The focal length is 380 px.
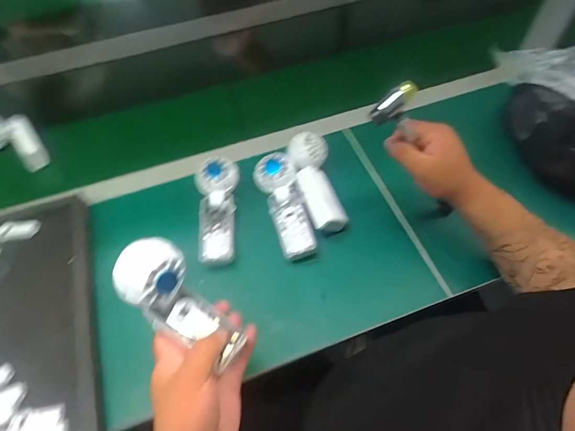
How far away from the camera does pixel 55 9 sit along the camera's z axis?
4.719ft

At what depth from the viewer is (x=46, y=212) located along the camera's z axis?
0.609m

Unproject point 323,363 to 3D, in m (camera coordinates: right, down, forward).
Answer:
(0.042, 0.170, 0.440)

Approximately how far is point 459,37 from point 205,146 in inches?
29.71

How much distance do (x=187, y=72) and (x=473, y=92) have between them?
651 millimetres

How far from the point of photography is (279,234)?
568 mm

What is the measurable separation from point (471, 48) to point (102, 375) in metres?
1.200

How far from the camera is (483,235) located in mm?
501

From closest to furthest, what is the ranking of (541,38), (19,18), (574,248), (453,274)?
(574,248) < (453,274) < (541,38) < (19,18)

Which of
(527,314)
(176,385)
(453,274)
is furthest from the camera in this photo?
(453,274)

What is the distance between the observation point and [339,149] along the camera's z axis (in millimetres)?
674

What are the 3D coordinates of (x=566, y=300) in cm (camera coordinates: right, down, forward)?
(26.5, 8.1, 36.4)

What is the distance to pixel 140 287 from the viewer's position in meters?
0.353

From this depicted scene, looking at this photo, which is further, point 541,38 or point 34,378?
point 541,38

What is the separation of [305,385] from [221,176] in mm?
326

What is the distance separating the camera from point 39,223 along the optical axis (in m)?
0.600

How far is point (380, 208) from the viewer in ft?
2.057

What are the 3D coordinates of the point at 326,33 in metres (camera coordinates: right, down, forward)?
(0.118, -0.551, 1.160)

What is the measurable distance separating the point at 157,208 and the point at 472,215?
45.7 cm

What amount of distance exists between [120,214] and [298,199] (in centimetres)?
27.7

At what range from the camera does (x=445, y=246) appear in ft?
1.876

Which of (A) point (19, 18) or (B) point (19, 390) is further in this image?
(A) point (19, 18)

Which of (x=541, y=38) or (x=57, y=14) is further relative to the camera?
(x=57, y=14)
